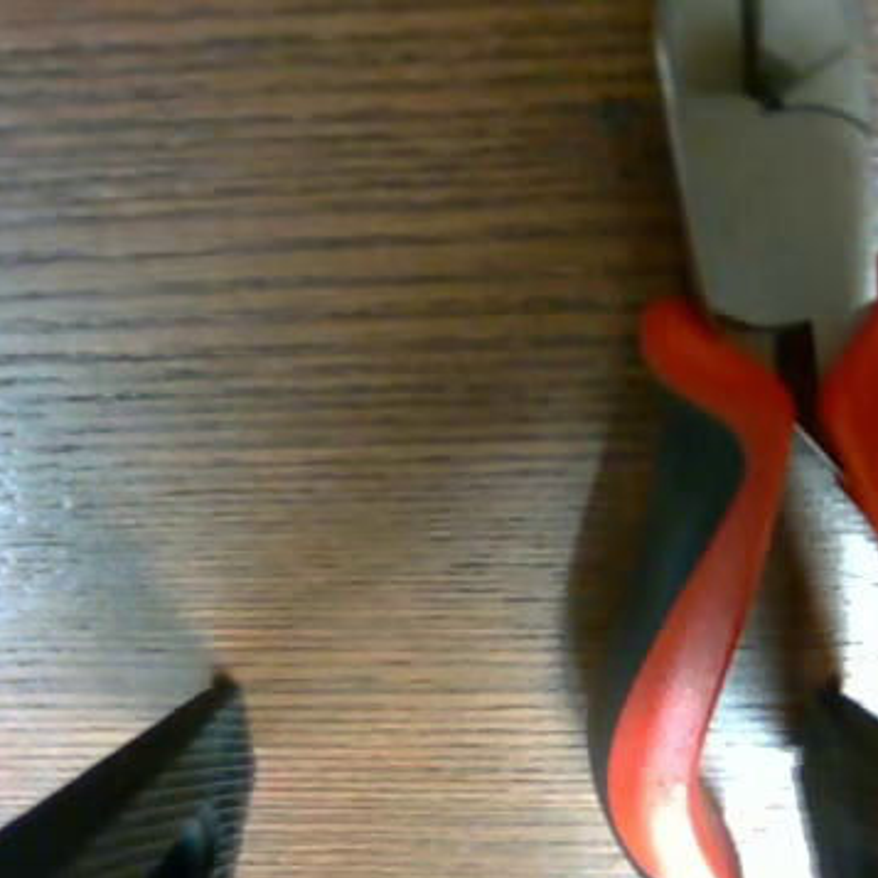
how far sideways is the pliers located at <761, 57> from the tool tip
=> That's 0.017 m right.
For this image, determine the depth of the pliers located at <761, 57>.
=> Roughly 0.054 m from the viewpoint.
